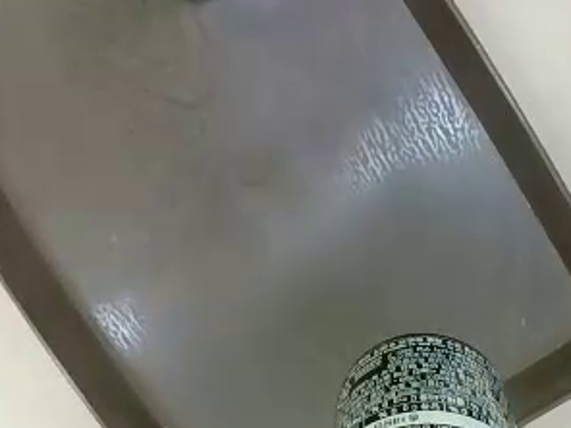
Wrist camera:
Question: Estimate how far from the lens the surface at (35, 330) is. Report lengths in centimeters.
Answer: 38.5

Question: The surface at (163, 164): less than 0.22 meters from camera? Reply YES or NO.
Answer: NO

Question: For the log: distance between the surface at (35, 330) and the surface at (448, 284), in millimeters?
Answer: 234

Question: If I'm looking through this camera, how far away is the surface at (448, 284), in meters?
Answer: 0.361

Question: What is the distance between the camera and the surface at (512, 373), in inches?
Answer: 14.3

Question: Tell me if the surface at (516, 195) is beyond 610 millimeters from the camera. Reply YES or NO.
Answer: NO

